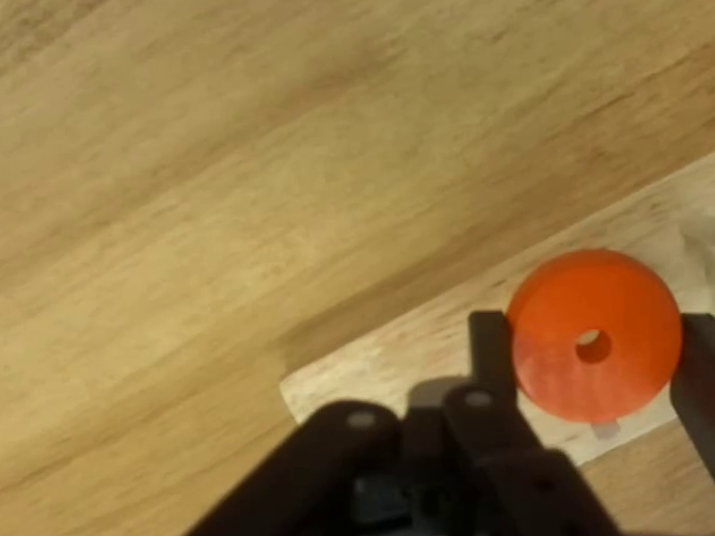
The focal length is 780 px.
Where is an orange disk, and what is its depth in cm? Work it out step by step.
Location: (594, 309)
Edge pixels: (539, 265), (646, 405)
Apparent size = √((646 − 539)² + (405 − 265)²) = 176 px
Physical size ≈ 3.7 cm
Distance = focal length × physical size / apparent size = 780 × 3.7 / 176 = 16.4 cm
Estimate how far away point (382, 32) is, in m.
0.193
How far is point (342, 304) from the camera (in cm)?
20.3
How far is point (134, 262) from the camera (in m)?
0.204
